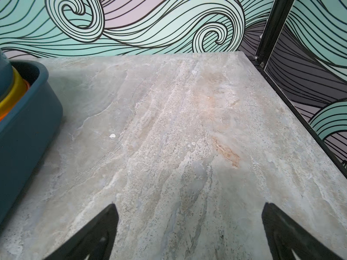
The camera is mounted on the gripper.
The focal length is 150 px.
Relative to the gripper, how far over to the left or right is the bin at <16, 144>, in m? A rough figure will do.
left 0.17 metres

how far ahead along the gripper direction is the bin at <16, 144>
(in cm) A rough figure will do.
6 centimetres

